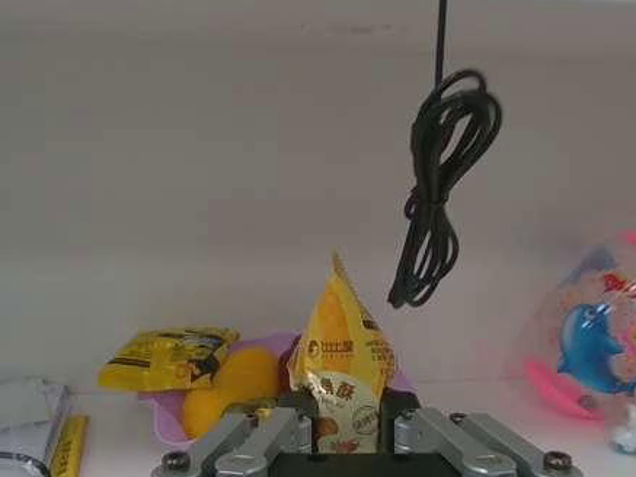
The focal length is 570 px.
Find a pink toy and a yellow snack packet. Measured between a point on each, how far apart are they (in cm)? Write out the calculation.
Pink toy: at (597, 326), depth ≈ 48.3 cm
Yellow snack packet: at (168, 359), depth ≈ 46.2 cm
Gap across the image ≈ 36.1 cm
Depth gap = 48.3 - 46.2 = 2.1 cm
Total distance = sqrt(gap across the image^2 + depth gap^2) = sqrt(36.1^2 + 2.1^2) = 36.2 cm
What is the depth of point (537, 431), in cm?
50.4
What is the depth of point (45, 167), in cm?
50.4
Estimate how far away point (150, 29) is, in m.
0.418
